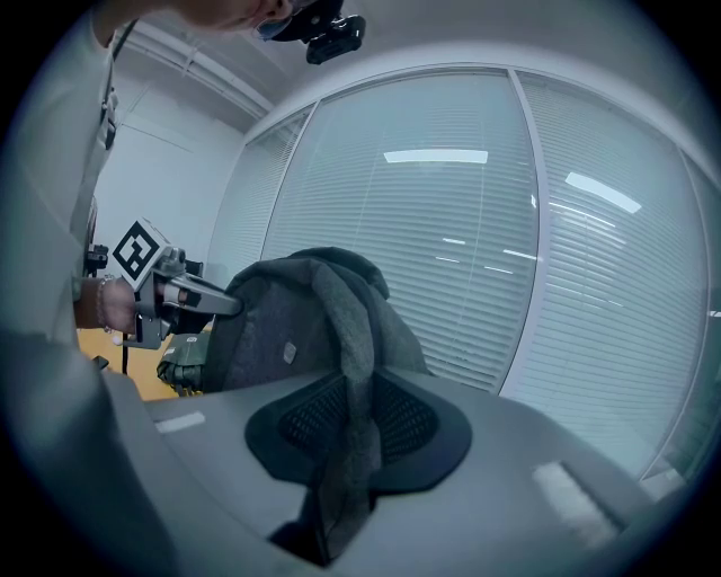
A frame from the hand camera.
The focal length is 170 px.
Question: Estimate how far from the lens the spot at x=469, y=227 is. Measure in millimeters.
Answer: Somewhere near 396 millimeters.

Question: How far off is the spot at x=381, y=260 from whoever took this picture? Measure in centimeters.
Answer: 51.1 centimeters.

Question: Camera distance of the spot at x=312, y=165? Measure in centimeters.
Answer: 70.7 centimeters, roughly.

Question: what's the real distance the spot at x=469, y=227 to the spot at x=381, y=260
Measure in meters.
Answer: Estimated: 0.266 meters.

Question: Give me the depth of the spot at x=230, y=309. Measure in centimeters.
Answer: Approximately 16.8 centimeters.

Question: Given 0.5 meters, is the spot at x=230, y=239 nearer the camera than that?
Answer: no

